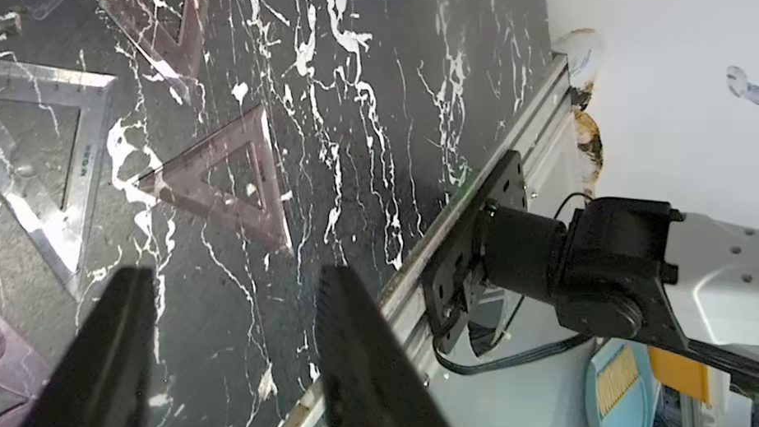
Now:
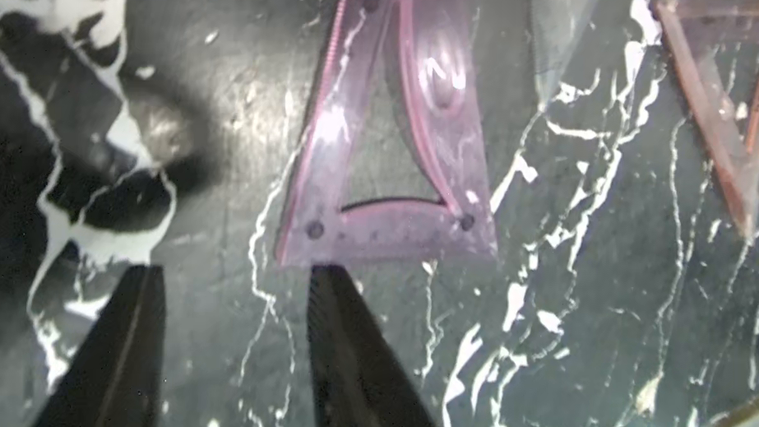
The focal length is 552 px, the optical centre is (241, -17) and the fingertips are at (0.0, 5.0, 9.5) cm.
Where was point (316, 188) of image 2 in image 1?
out of view
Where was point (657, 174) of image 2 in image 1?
[201, 265]
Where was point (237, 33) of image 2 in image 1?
out of view
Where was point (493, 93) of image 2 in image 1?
[35, 315]
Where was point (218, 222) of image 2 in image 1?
out of view
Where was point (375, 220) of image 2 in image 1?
out of view
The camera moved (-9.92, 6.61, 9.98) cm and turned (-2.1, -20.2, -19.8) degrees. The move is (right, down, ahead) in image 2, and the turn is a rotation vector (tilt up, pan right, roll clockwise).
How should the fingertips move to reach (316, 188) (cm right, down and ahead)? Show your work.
In image 1: out of view, so can't triangulate
Depth ≈ 12.3 cm
Right of the camera ≈ 1.7 cm
Down from the camera ≈ 4.3 cm
From the fingertips = (right, down, depth) − fingertips = (1.7, 4.3, 12.3) − (0.0, 5.0, 9.5) = (1.7, -0.7, 2.8) cm
Is that point where the fingertips would close? no
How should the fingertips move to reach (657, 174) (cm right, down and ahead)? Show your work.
In image 1: (201, 265)
Lens distortion: small
Corrected for the turn = (201, 265) rotated by (2.1, 20.2, 19.8) degrees = (304, 245)
Parallax in x = 304 − 657 = -353 px
Pixels from centre = 304 − 241 = 63 px
Depth = (focal length × move right − pixels from centre × move ahead) / parallax = (552 × (-9.92) − 63 × 9.98) / (-353) = (-5475.84 − 628.74) / (-353) = -6104.58 / (-353) = 17.3 cm
Right of the camera ≈ 13.1 cm
Down from the camera ≈ 5.6 cm
From the fingertips = (right, down, depth) − fingertips = (13.1, 5.6, 17.3) − (0.0, 5.0, 9.5) = (13.1, 0.6, 7.8) cm
Is that point where the fingertips would close? no
